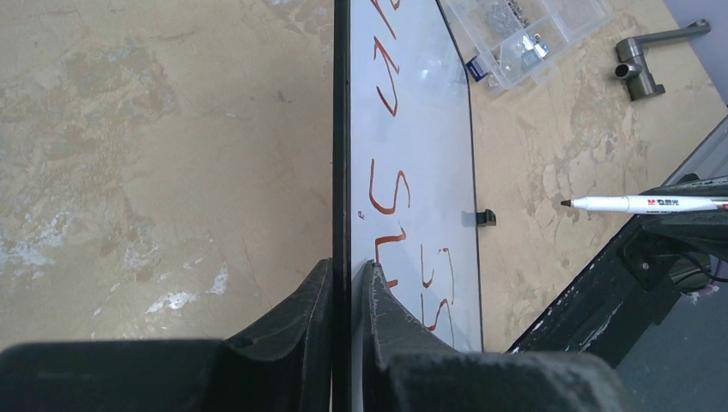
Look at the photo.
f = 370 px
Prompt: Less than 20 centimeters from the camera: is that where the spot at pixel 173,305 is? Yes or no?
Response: No

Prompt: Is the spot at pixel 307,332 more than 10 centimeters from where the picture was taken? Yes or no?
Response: No

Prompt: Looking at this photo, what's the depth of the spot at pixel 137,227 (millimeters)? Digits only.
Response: 316

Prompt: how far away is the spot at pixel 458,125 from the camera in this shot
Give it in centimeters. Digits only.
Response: 34.1

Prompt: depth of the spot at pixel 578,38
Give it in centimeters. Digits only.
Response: 49.7

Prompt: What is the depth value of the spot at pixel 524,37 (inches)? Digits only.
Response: 17.8

